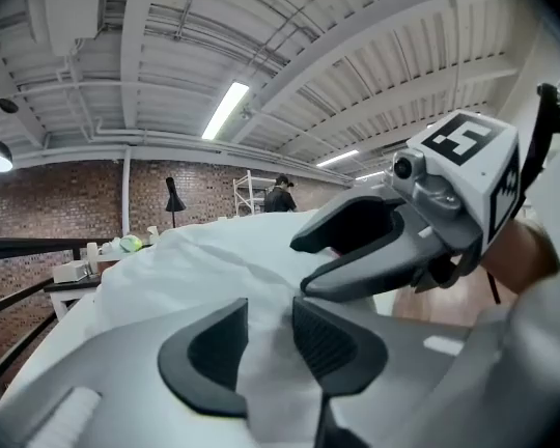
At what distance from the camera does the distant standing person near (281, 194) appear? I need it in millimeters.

Somewhere near 2013 millimeters.

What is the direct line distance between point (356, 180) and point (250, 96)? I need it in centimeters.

Estimated: 460.9 centimeters.

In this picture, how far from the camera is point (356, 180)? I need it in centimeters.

Close to 533.9 centimeters.

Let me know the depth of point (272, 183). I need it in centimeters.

Point (272, 183) sits about 346.2 centimeters away.

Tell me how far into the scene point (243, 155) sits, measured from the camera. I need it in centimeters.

Around 345.2 centimeters.

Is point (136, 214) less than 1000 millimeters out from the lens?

nope

